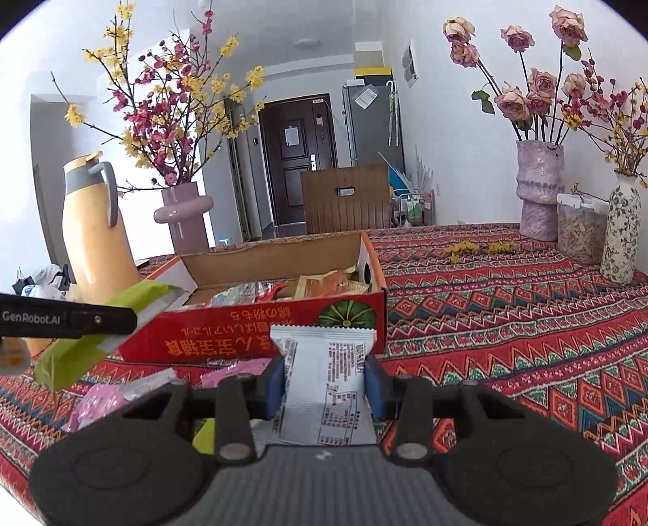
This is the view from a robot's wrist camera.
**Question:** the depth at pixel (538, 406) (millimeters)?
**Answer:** 186 millimeters

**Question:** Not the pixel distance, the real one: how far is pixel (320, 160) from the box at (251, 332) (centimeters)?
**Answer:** 474.8 centimeters

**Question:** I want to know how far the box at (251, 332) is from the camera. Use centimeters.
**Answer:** 28.6 centimeters

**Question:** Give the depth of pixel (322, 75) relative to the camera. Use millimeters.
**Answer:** 3683 millimeters

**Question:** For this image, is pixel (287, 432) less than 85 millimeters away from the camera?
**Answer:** No

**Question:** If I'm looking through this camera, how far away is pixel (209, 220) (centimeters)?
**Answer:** 278.5 centimeters

